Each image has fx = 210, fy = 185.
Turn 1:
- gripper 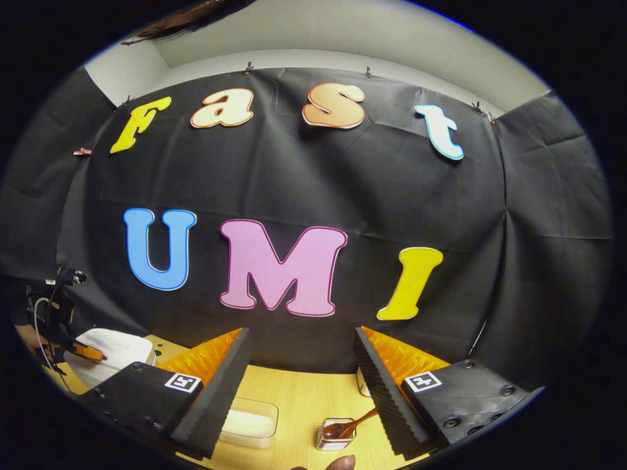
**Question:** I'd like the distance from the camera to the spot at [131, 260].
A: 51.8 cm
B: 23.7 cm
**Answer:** A

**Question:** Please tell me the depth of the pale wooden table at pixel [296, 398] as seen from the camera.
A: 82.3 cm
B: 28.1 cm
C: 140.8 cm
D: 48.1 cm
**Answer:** D

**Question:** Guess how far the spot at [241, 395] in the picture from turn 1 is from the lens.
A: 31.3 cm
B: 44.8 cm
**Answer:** B

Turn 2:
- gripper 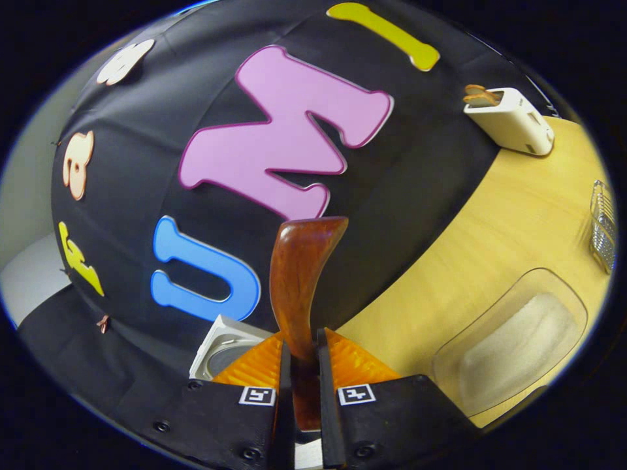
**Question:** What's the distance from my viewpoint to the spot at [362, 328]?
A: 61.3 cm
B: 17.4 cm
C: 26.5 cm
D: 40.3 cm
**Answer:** A

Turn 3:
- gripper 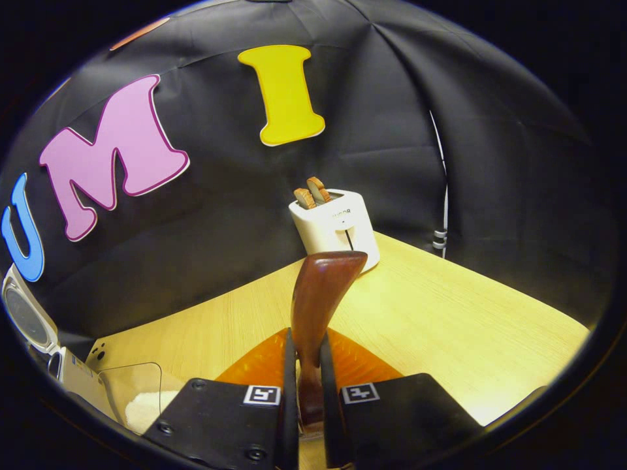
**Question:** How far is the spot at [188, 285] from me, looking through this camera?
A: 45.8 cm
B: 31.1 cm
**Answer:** A

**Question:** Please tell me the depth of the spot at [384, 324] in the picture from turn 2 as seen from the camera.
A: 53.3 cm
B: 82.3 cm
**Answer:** A

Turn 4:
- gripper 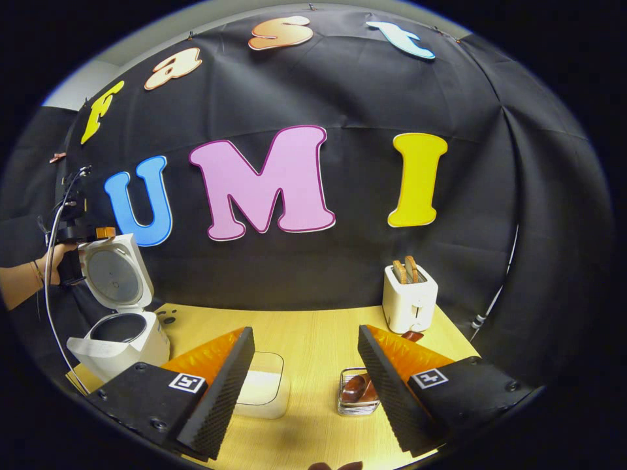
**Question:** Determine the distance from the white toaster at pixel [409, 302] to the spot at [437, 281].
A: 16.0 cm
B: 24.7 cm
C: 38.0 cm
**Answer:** B

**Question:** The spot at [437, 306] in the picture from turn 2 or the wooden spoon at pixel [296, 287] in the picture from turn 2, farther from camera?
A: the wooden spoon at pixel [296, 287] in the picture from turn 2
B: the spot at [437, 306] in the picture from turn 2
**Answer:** B

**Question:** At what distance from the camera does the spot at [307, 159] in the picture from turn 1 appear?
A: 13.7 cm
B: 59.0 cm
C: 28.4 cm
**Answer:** B

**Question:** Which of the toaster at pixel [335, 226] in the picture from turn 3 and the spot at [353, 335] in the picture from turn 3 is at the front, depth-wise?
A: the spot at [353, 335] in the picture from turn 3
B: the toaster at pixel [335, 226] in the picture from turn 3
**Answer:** A

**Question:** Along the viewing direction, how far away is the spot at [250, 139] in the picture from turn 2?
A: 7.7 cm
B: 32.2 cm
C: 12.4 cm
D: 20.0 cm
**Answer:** B

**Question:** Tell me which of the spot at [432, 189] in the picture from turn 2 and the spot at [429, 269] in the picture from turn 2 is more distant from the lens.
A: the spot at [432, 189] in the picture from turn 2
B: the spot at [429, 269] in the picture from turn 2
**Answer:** B

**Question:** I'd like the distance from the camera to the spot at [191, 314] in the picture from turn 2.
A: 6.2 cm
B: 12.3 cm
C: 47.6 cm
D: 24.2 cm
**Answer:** C

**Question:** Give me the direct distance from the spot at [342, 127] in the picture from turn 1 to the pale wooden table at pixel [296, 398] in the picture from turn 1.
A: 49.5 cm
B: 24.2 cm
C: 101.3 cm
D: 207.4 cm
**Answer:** C

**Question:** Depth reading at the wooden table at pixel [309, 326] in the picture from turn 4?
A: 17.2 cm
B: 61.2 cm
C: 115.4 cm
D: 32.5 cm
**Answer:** B

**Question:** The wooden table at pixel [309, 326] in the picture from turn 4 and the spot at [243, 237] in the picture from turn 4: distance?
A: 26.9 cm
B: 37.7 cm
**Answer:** B

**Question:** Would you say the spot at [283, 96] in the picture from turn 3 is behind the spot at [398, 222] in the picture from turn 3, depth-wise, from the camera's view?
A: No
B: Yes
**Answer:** A

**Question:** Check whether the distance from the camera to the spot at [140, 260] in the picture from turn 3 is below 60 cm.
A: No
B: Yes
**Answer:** B

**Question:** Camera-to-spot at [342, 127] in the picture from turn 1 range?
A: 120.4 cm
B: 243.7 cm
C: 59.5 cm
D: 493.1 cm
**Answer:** C

